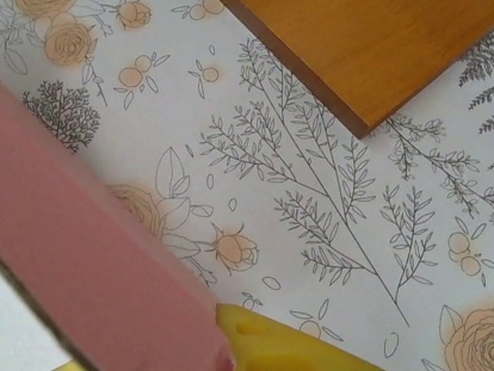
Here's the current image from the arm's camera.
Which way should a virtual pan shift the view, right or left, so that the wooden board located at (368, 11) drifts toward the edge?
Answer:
Left.
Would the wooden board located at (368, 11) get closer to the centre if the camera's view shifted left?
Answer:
No.
